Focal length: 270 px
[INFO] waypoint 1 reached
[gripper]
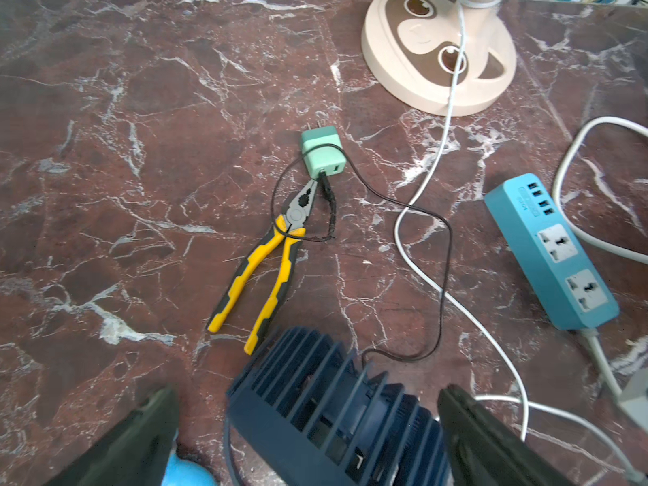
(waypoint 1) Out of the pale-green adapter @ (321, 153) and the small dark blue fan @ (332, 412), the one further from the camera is the pale-green adapter.
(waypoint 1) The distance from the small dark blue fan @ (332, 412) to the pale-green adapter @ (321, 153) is 23.4 cm.
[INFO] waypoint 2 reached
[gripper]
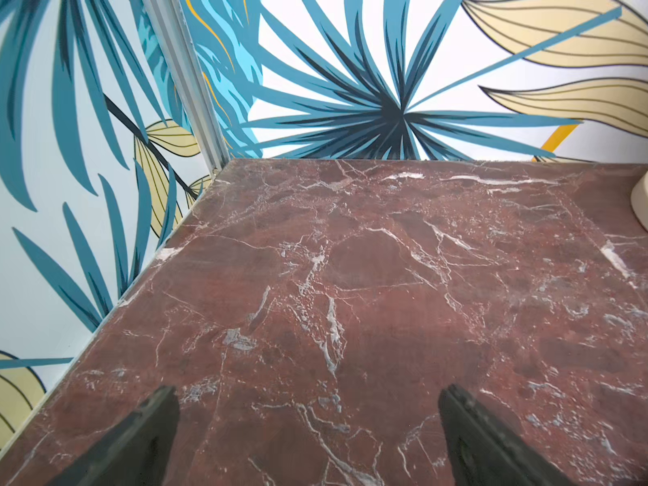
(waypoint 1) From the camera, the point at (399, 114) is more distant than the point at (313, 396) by 22.3 cm.
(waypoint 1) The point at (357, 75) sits 37.3 cm from the camera.
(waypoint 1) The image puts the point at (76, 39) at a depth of 32.2 cm.
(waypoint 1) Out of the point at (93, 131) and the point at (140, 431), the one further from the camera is the point at (93, 131).
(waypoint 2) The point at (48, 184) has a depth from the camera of 24.9 cm.
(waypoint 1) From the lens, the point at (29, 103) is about 28.8 cm away.
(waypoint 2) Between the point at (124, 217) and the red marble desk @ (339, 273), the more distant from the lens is the point at (124, 217).
